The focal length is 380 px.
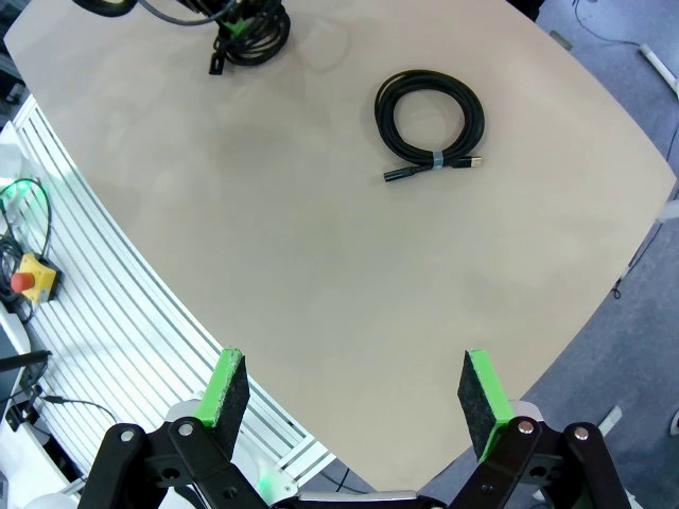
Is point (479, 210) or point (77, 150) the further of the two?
point (77, 150)

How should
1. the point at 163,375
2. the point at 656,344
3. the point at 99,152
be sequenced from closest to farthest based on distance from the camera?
1. the point at 99,152
2. the point at 163,375
3. the point at 656,344

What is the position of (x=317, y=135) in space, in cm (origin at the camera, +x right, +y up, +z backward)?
(-2.6, 15.2, -43.6)

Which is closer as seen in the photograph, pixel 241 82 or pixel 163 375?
pixel 241 82

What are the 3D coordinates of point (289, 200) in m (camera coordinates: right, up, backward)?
(-0.059, 0.074, -0.438)

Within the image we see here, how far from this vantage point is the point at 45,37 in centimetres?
49.3

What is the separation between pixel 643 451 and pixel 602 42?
1.837 m

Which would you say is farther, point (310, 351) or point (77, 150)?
point (77, 150)

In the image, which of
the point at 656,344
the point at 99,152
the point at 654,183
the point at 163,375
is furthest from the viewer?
the point at 656,344

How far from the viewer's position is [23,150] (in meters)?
0.658

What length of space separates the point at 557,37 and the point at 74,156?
173.2cm

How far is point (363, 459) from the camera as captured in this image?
0.428 m

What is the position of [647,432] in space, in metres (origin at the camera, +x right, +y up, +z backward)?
(1.356, -0.737, -1.182)

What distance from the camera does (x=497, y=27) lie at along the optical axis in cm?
41.5

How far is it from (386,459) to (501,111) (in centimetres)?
44.4

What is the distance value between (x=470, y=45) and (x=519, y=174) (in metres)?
0.180

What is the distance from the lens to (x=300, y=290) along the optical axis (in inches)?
17.17

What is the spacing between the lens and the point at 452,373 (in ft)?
1.376

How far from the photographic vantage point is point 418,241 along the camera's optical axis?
1.392 feet

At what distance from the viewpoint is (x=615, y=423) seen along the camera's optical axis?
1.207 m

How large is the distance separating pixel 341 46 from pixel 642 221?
1.494ft

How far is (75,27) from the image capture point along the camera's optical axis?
483 mm

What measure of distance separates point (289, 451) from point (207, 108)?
1.748 feet
